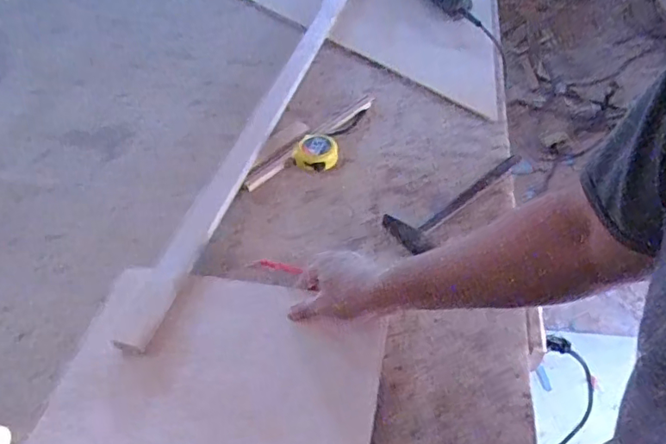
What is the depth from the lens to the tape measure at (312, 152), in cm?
91.2
